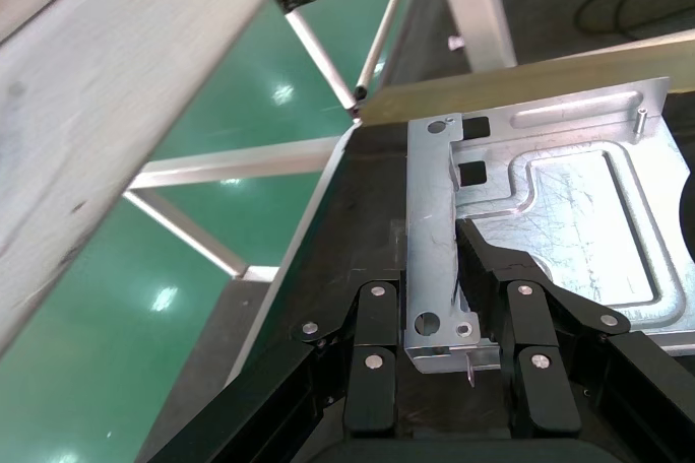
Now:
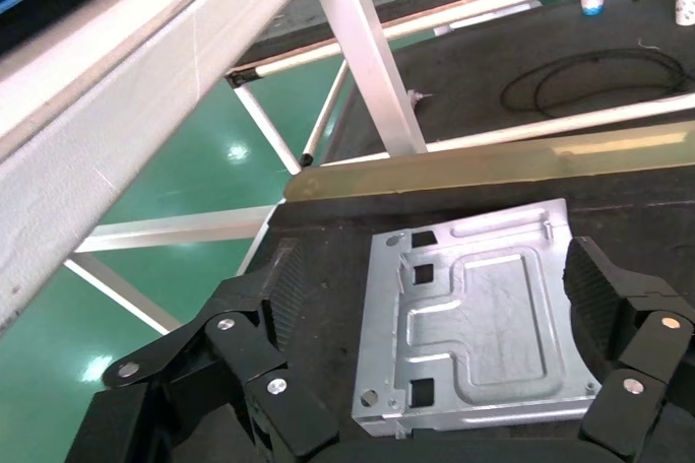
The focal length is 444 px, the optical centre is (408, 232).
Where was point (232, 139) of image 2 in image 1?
[277, 77]
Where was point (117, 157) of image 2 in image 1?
[195, 29]
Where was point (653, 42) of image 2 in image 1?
out of view
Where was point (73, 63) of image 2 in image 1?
out of view
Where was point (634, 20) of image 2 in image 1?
out of view
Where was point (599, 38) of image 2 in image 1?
out of view
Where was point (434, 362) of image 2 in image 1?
hidden
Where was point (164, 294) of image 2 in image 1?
[223, 231]
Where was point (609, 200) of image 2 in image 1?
out of view
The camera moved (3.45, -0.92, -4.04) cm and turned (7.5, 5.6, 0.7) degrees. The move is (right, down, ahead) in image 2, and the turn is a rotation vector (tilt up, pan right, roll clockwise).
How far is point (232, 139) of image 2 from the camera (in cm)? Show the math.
In image 1: (277, 77)
Lens distortion: small
Without the rotation = (277, 77) rotated by (-7.5, -5.6, -0.7) degrees = (232, 138)
Parallax in y = 138 − 139 = -1 px, too small to triangulate
Depth ≈ 129.1 cm
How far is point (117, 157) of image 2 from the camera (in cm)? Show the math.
In image 1: (195, 29)
Lens distortion: small
Without the rotation = (195, 29) rotated by (-7.5, -5.6, -0.7) degrees = (149, 90)
Parallax in y = 90 − 157 = -67 px
Pixels from centre = 90 − 232 = -142 px
Depth = (focal length × move down − pixels from centre × move ahead) / parallax = (444 × (-0.92) − (-142) × (-4.04)) / (-67) = (-408.48 − 573.68) / (-67) = -982.16 / (-67) = 14.7 cm
